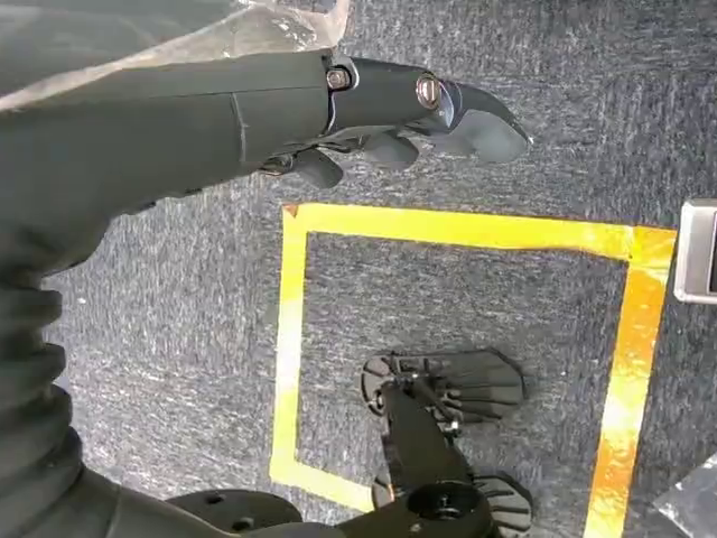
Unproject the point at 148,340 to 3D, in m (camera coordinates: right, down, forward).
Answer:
(-0.391, 0.133, 0.921)

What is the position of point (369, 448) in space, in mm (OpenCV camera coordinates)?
(17, 275, 731)

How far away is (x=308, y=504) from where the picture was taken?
31.32 inches

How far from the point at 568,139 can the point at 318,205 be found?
358 mm

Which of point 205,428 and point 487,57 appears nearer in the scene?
point 487,57

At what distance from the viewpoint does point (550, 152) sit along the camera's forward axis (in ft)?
1.871

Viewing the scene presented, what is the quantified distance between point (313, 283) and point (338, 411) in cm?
20.4

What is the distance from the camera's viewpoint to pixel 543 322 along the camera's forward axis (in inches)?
23.37

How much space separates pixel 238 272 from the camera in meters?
0.810

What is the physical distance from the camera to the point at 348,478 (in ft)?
2.472

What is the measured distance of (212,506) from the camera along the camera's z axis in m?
0.229

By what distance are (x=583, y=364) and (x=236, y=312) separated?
1.777ft

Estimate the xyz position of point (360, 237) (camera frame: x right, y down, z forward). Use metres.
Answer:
(0.004, -0.046, 0.700)

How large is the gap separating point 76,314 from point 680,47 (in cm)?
110.5

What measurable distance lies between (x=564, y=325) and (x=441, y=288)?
0.538 ft

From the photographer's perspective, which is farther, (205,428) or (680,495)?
(205,428)

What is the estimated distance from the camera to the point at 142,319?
922mm

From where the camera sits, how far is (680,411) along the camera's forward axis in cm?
53.4

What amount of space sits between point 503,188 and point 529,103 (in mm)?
107

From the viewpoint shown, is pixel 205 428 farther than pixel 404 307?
Yes

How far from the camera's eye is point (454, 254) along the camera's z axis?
638mm
